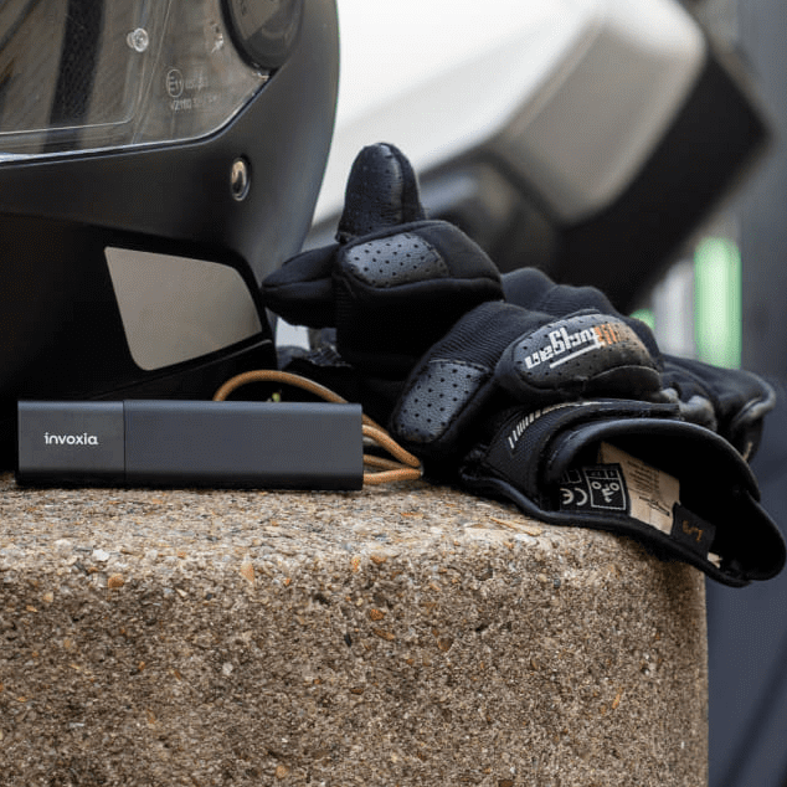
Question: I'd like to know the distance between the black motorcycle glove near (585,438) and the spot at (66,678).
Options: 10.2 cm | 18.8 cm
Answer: 18.8 cm

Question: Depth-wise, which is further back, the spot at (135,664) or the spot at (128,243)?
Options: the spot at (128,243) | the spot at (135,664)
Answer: the spot at (128,243)

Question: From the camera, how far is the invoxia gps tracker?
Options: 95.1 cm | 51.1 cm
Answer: 95.1 cm

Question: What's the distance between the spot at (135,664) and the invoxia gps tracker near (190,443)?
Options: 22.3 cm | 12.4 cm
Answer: 12.4 cm

